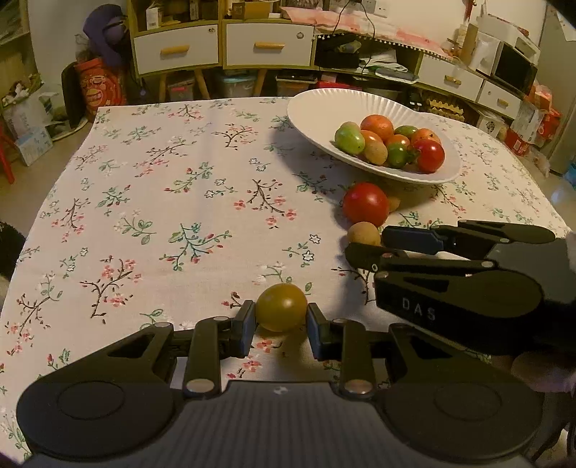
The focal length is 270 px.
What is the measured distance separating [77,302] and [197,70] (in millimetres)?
1124

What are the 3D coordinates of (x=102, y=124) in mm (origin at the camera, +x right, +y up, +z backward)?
(-270, 185, -309)

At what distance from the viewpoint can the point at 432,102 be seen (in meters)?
1.111

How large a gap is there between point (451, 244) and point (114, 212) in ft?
0.924

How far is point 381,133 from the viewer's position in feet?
0.889

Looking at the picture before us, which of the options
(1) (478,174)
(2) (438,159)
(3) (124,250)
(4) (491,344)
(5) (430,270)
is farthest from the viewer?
(1) (478,174)

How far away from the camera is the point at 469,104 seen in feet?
3.673

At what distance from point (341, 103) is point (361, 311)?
27.5 centimetres

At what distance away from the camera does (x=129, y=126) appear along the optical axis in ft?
1.016

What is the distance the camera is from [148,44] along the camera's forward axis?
0.754 metres

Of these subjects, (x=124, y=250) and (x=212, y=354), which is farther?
(x=124, y=250)

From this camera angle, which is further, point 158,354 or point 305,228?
point 305,228

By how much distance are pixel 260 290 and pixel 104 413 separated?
142 mm

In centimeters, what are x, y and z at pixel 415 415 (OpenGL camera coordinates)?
(3.0, -3.7, -4.5)

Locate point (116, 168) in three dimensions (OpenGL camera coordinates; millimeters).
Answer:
(-185, 88, -253)

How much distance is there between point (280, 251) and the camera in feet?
0.665

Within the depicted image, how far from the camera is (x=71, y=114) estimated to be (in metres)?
0.862

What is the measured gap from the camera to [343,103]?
0.316 m

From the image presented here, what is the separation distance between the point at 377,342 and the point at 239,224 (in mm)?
153

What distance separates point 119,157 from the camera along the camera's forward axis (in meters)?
0.265

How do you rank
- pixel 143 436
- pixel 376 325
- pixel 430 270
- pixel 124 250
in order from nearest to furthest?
pixel 143 436 → pixel 430 270 → pixel 376 325 → pixel 124 250

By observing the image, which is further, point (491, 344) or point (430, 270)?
point (430, 270)

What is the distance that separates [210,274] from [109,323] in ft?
0.272
